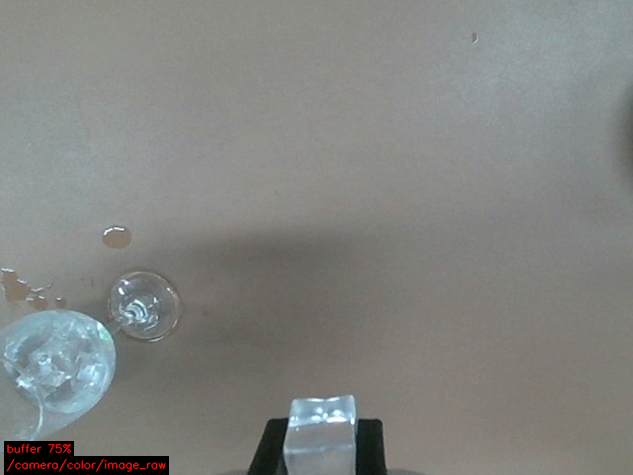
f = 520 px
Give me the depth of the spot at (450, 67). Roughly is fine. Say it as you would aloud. Four hundred twenty-four millimetres.
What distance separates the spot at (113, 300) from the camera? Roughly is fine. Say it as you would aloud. Five hundred one millimetres.
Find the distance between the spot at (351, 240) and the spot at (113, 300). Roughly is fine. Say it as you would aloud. Two hundred thirty-three millimetres.
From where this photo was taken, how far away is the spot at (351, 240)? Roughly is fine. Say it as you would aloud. Four hundred sixty millimetres.
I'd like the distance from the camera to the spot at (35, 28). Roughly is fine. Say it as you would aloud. Four hundred sixty-nine millimetres.
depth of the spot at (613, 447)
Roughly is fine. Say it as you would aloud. Four hundred fifty-seven millimetres.
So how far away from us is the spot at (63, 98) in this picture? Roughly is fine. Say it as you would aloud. Four hundred seventy-five millimetres.
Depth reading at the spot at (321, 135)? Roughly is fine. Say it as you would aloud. Four hundred forty-nine millimetres.
